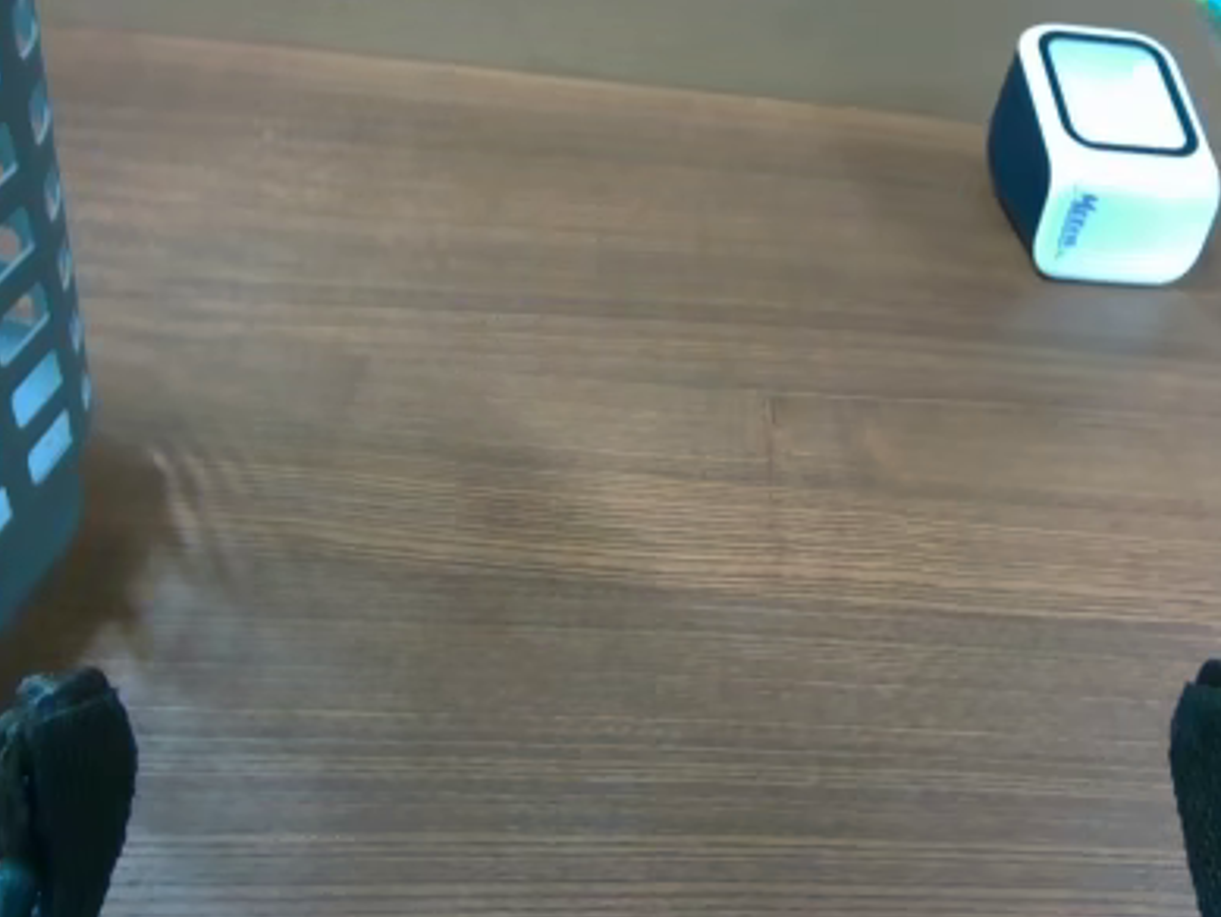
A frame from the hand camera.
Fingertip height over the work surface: 0.186 m.
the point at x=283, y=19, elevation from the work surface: 0.015 m.
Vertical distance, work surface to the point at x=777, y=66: 0.019 m.
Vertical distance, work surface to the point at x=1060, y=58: 0.081 m.
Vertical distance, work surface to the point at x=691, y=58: 0.018 m.
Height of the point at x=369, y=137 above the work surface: 0.000 m.
